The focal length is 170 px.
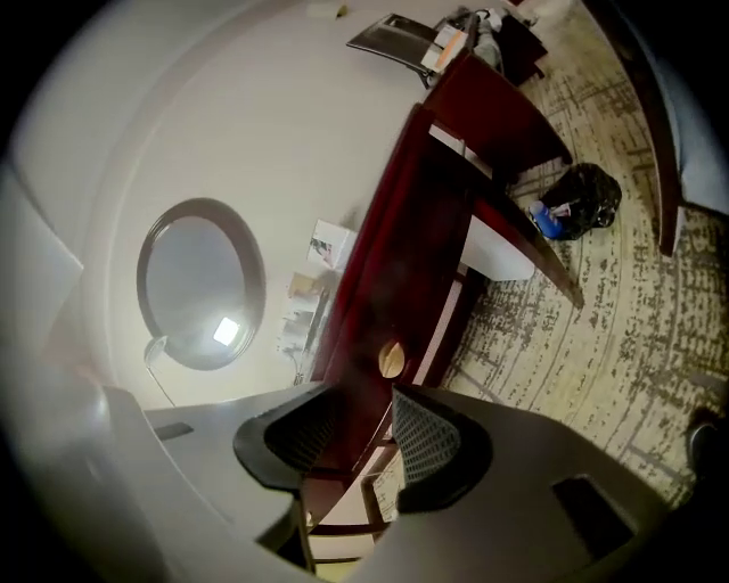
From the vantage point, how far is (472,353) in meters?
0.76

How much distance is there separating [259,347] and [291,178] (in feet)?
2.46

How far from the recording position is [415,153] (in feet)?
0.46

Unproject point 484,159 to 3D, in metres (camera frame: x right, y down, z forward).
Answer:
(0.678, -0.757, 0.684)

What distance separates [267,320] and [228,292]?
0.695ft

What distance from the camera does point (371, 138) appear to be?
2.013 feet

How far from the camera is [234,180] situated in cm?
56.1

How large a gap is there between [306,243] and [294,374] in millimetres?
592

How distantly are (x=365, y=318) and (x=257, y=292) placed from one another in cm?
66.1

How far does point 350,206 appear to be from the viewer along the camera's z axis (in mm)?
658

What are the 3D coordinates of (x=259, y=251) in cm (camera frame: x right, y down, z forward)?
(-42.3, -18.6, 63.3)

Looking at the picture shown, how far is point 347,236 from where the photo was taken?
0.56m

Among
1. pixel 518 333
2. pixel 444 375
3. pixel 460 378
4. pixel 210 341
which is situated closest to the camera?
pixel 518 333

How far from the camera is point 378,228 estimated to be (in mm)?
150

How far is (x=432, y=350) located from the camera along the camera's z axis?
0.89 metres

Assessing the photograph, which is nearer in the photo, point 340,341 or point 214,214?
point 340,341

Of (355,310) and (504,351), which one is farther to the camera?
(504,351)

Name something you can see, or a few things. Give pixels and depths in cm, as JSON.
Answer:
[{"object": "drawer", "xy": [370, 314], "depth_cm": 15.8}]
